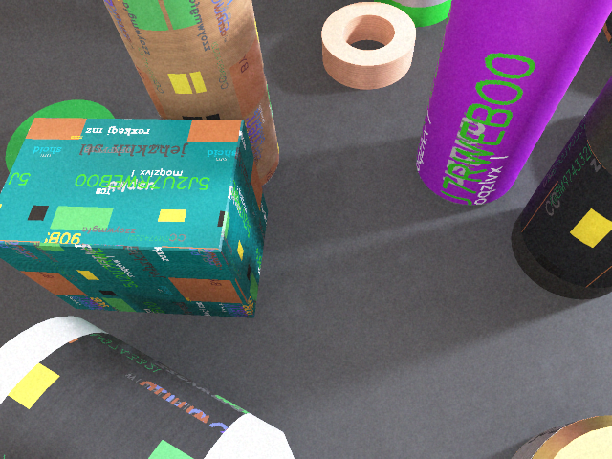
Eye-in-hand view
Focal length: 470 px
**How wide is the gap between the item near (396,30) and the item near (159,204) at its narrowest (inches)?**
4.0

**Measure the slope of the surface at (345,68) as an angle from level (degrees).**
90

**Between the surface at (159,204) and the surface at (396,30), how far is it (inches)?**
7.7

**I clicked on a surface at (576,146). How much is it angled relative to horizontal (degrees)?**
90

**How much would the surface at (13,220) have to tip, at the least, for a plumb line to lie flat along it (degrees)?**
90

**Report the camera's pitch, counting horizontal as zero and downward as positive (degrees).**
61

